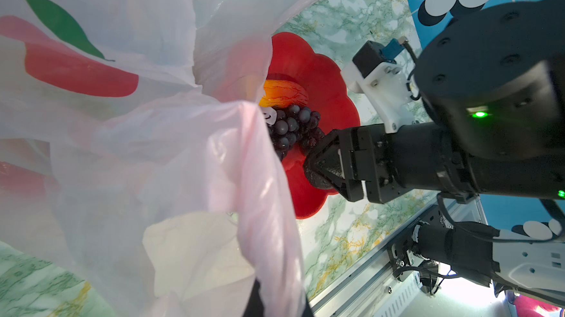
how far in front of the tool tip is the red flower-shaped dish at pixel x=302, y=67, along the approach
Approx. 0.309 m
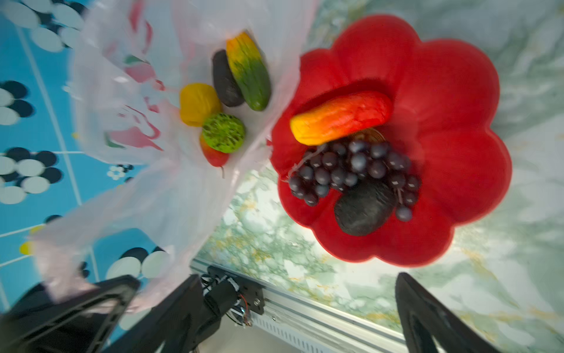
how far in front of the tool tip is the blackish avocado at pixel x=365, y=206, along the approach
Approx. 0.118 m
